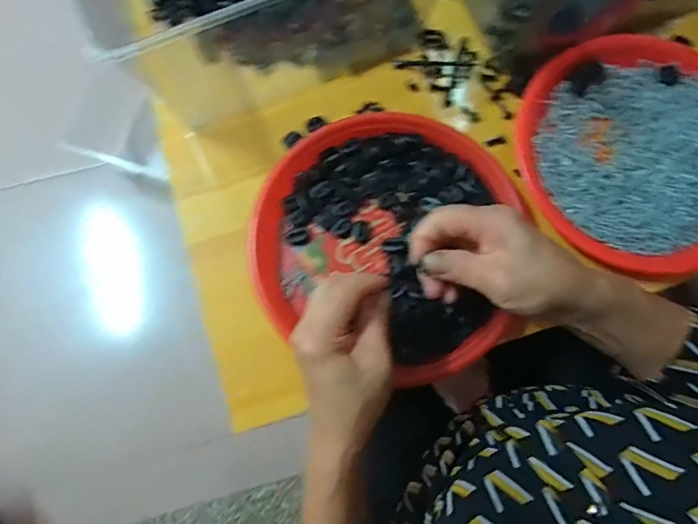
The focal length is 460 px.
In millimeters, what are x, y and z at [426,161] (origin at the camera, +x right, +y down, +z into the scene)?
(71, -92, 423)

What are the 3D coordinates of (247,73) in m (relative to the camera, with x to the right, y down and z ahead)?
(-0.101, -0.187, 0.459)

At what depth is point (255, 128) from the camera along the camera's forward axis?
446 millimetres

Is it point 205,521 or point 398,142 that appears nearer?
point 398,142

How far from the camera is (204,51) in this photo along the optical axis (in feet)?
1.519

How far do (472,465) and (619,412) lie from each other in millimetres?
97

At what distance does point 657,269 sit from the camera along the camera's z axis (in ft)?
1.324

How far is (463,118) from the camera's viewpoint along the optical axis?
1.483 ft

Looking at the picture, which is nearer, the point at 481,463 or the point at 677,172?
the point at 481,463

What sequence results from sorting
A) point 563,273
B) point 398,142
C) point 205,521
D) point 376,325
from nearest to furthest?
point 563,273, point 376,325, point 398,142, point 205,521

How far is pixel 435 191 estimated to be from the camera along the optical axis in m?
0.420

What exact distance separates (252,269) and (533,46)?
348 mm

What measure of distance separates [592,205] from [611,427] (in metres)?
0.221

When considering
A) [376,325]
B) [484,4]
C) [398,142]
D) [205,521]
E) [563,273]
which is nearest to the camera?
[563,273]

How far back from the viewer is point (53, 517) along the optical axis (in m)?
0.872

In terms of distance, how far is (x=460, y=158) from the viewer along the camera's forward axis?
0.421 m

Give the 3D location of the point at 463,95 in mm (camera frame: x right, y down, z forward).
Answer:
(112, -163, 450)

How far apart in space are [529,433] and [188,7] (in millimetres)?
494

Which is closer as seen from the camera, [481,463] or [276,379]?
[481,463]

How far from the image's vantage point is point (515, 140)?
435 mm

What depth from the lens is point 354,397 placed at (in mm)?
288

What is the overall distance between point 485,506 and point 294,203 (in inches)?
10.92

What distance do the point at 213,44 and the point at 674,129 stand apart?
0.446m
